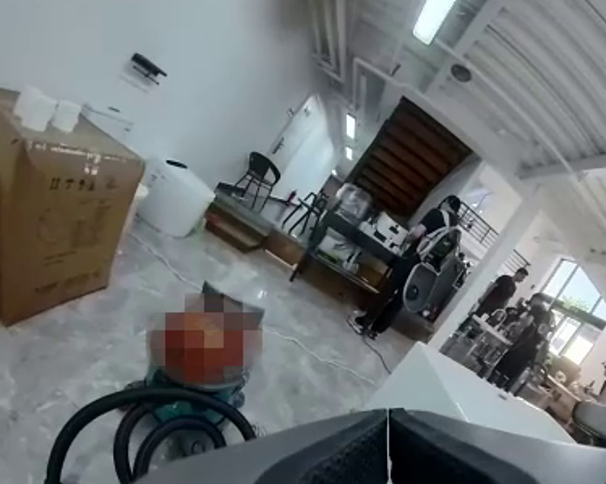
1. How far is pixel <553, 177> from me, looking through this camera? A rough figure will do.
184 centimeters
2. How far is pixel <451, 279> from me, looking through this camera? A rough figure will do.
313 centimeters
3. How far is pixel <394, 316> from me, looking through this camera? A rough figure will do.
219 centimeters
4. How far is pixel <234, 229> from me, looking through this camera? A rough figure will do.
286 centimeters
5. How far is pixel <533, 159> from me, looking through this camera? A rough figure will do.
215 centimeters
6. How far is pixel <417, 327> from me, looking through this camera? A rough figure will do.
293 centimeters
